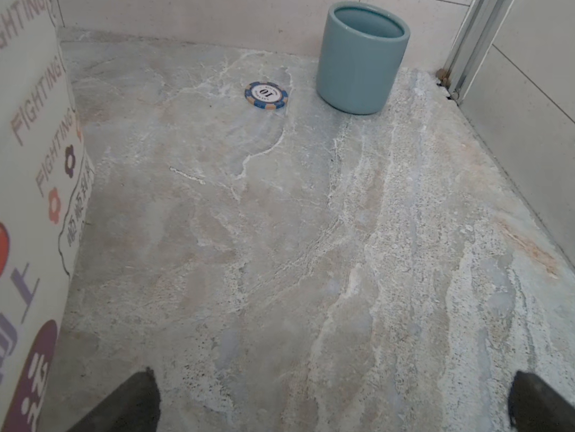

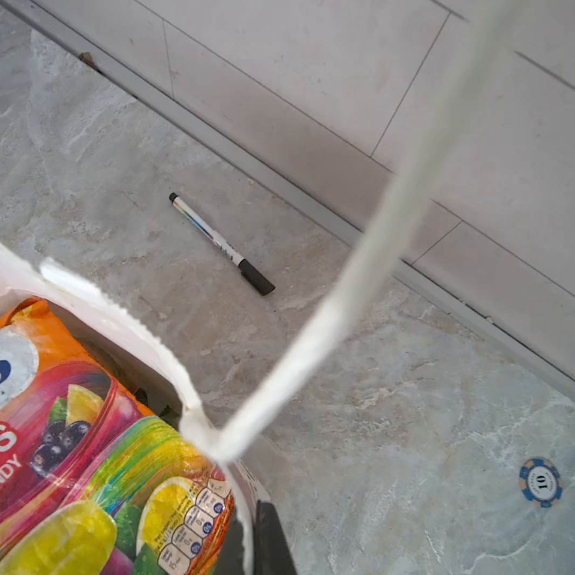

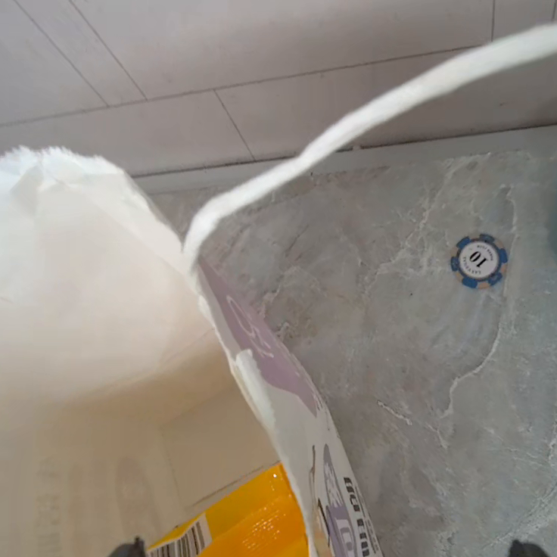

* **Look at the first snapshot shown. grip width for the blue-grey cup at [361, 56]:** 0.072 m
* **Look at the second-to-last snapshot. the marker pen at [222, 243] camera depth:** 0.366 m
